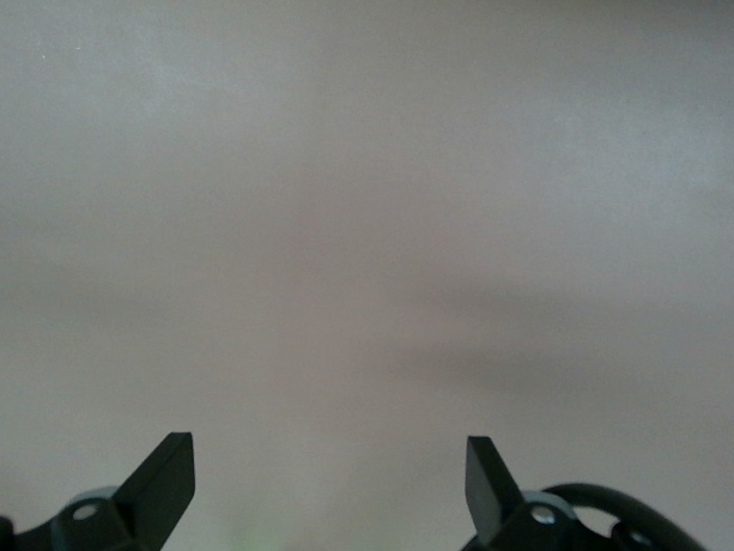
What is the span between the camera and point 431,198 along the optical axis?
1.786ft

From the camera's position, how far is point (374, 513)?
0.635 metres

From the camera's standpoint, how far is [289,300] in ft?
1.853

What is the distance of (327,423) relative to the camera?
1.978 ft

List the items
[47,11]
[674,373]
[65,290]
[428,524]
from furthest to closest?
1. [428,524]
2. [674,373]
3. [65,290]
4. [47,11]

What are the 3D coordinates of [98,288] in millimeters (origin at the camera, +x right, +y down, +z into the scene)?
(-324, 15, 554)

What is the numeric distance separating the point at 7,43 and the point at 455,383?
2.105 ft

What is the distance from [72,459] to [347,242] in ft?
1.526

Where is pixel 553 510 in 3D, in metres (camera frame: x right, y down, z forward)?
(0.042, 0.053, 0.103)

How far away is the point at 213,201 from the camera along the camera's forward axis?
0.536 meters

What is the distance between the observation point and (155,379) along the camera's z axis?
582mm

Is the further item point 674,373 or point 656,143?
point 674,373

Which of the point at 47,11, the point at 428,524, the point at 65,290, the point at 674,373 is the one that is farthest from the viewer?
the point at 428,524

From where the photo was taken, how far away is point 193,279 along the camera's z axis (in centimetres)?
55.6

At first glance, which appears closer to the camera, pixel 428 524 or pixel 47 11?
pixel 47 11

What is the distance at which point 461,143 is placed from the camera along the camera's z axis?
0.532 metres

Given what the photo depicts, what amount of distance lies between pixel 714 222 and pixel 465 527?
512 mm

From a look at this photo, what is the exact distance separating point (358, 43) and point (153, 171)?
10.70 inches

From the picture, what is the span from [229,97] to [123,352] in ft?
1.103

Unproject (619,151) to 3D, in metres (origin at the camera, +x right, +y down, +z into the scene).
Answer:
(0.295, -0.145, 0.539)

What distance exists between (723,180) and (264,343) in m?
0.588

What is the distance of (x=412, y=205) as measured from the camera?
0.545 meters

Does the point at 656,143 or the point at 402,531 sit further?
the point at 402,531
